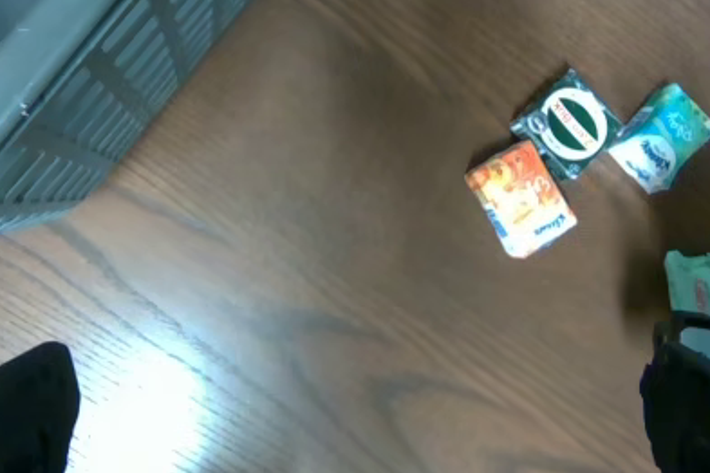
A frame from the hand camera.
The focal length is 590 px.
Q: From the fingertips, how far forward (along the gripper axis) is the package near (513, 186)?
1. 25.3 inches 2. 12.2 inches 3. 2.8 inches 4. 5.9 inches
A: 2.
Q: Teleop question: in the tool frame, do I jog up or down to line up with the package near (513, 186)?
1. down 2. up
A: 1.
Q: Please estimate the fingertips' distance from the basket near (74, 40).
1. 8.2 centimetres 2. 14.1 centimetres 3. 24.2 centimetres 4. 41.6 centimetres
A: 2.
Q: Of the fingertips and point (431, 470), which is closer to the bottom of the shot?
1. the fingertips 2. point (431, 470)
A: 2.
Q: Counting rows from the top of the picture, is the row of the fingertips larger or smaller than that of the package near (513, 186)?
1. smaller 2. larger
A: 2.
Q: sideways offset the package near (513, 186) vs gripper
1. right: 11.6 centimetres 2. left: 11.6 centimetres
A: 1.
